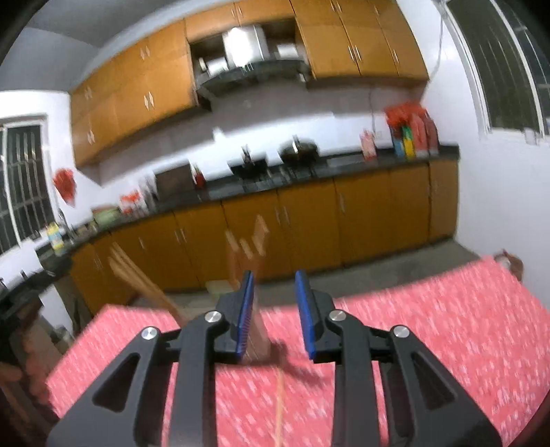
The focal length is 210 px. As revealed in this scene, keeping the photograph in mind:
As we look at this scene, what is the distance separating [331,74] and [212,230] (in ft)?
4.819

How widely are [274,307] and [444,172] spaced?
1.669 metres

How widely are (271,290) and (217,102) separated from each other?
1706 millimetres

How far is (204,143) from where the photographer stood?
71.47 inches

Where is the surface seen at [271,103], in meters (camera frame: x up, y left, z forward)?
(1.080, 0.034, 1.694)

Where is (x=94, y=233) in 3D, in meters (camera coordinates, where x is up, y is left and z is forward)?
(-0.082, 1.518, 1.313)

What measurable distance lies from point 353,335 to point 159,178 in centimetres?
219.2

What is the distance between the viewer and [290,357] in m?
0.318

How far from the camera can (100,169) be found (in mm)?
1887

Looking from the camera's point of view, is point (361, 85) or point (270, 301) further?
point (361, 85)

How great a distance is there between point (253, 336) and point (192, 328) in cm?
25.5

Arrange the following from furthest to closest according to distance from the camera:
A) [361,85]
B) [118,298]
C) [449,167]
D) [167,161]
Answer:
[167,161] → [361,85] → [118,298] → [449,167]

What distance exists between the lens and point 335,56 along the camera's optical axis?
4.009 ft

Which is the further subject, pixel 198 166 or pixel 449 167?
pixel 198 166

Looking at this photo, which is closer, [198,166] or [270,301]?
[270,301]

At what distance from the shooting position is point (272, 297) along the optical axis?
145.7cm

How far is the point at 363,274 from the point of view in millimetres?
1462

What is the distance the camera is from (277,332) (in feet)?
1.260

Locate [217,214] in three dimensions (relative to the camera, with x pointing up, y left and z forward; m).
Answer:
(0.059, 0.390, 1.420)

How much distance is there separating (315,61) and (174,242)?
68.96 inches

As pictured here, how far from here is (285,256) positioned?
151.5 cm

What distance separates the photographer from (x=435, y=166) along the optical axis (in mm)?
1258

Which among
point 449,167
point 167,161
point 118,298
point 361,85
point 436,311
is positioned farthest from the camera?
point 167,161
